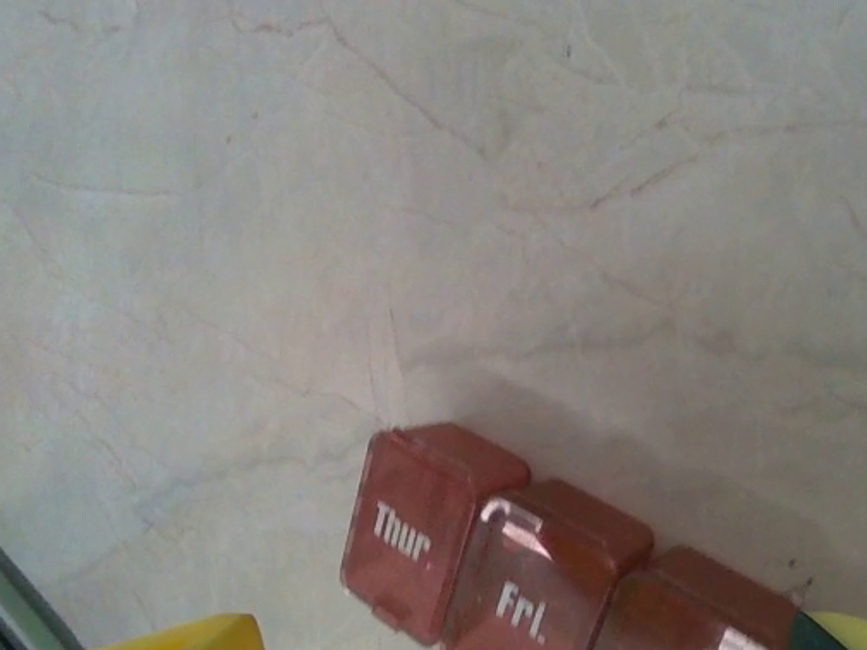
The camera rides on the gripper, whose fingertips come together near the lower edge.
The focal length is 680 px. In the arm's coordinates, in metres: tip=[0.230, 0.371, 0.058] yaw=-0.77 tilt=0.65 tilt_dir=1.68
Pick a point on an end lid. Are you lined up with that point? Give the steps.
End lid: pixel (407, 537)
Spot straight below the gripper: (597, 595)
Error right in the image ≈ -0.040 m
Error up in the image ≈ 0.005 m
Image right, in the arm's axes = (cos(yaw), sin(yaw)) = (cos(-0.77), sin(-0.77)) = (0.718, -0.696)
Image up, in the arm's axes = (-sin(yaw), cos(yaw)) = (0.696, 0.718)
Move = error right × image right + error up × image up = -0.040 × (0.718, -0.696) + 0.005 × (0.696, 0.718) = (-0.025, 0.031) m
Target = tip + move = (0.230, 0.371) + (-0.025, 0.031) = (0.205, 0.402) m
Length of the move = √((-0.025)² + 0.031²) = 0.040 m
Lined up (within 0.02 m)? 0.040 ≥ 0.02, so no
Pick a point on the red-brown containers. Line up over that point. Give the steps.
Red-brown containers: pixel (541, 623)
Spot straight below the gripper: (597, 595)
Error right in the image ≈ -0.011 m
Error up in the image ≈ -0.006 m
Image right, in the arm's axes = (cos(yaw), sin(yaw)) = (cos(-0.77), sin(-0.77)) = (0.718, -0.696)
Image up, in the arm's axes = (-sin(yaw), cos(yaw)) = (0.696, 0.718)
Move = error right × image right + error up × image up = -0.011 × (0.718, -0.696) + (-0.006) × (0.696, 0.718) = (-0.012, 0.003) m
Target = tip + move = (0.230, 0.371) + (-0.012, 0.003) = (0.218, 0.374) m
Length of the move = √((-0.012)² + 0.003²) = 0.012 m
Already lined up (within 0.02 m)? 0.012 < 0.02, so yes
